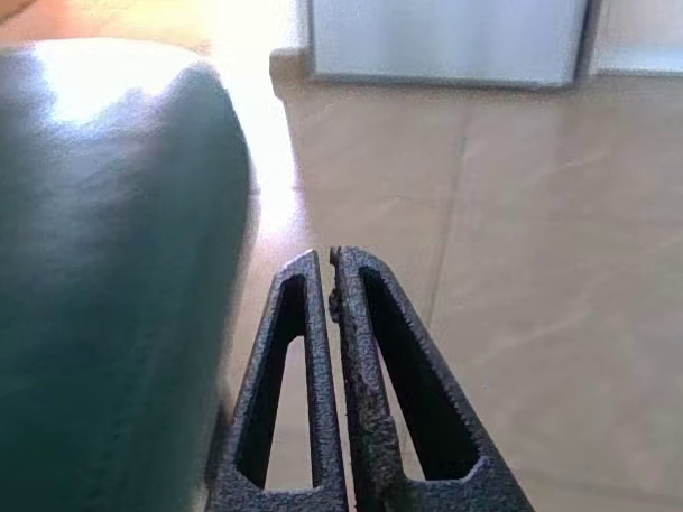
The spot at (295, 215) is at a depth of 134 centimetres.
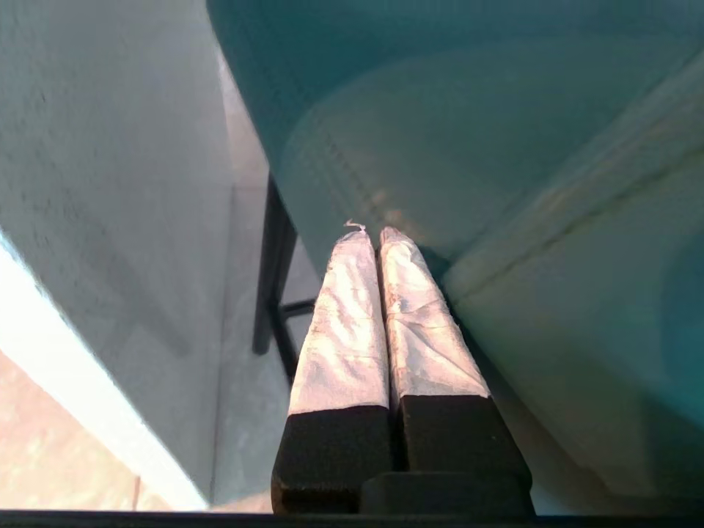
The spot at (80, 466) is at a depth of 61 centimetres.
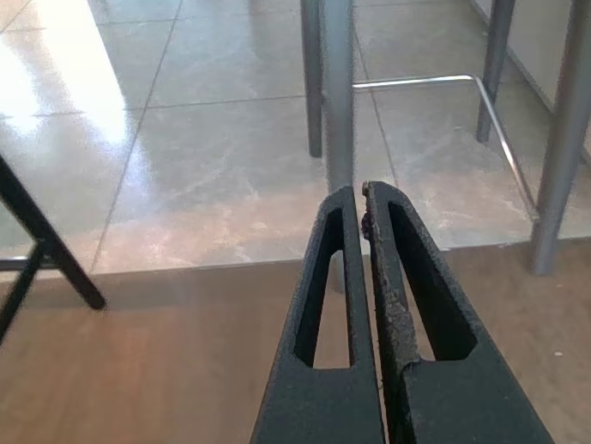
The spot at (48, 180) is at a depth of 126 centimetres.
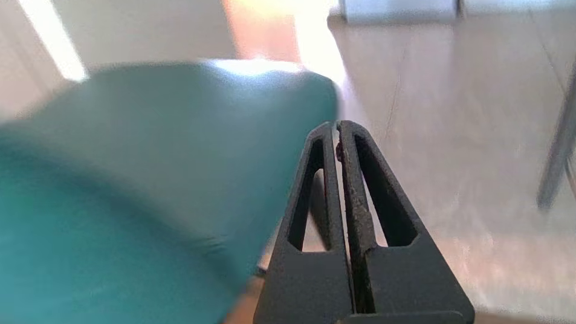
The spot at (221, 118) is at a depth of 39 centimetres.
